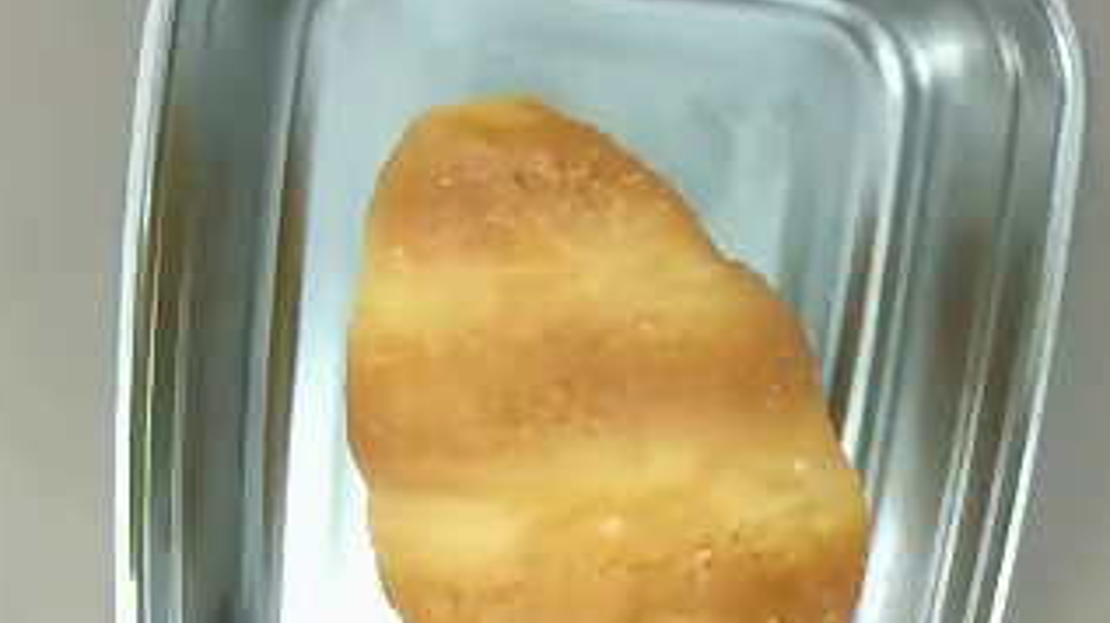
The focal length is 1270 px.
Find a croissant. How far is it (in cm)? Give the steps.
Location: (593, 491)
Endpoints: (396, 610), (842, 445)
Apparent span = √((842 - 396)² + (610 - 445)²) = 476 px
True span ≈ 4.4 cm
Distance from the camera = focal length · true span / apparent span = 1270 · 4.4 / 476 = 11.7 cm
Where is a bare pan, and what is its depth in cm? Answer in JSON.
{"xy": [933, 229], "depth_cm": 20.6}
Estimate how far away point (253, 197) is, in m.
0.200
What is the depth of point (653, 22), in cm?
20.6
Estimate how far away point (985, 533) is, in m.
0.182
